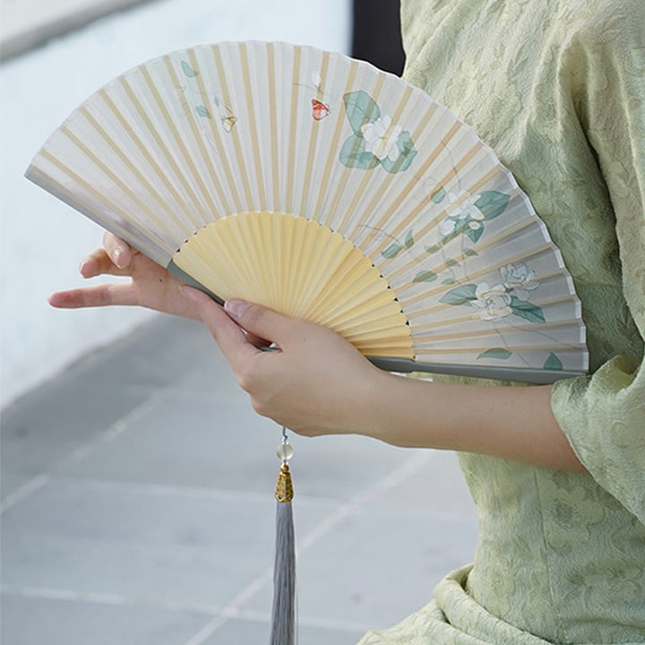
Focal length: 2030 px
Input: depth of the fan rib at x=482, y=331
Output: 4.4 feet
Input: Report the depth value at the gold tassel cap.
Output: 4.8 feet
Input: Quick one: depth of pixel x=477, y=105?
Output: 4.4 feet
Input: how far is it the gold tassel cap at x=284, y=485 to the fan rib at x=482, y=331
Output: 0.7 feet
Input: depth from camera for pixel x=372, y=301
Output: 4.5 feet
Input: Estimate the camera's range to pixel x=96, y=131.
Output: 4.5 feet
